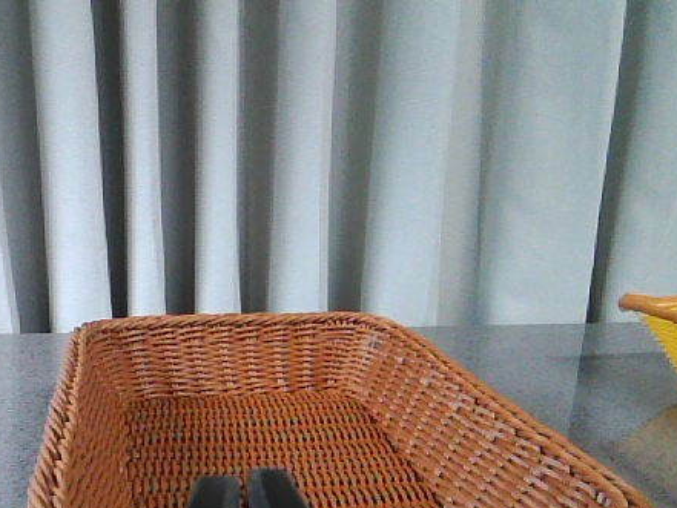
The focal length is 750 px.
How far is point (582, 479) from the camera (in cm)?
32.5
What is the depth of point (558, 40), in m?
0.73
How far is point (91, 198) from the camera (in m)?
0.73
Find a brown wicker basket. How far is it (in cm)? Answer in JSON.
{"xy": [330, 462], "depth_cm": 45.5}
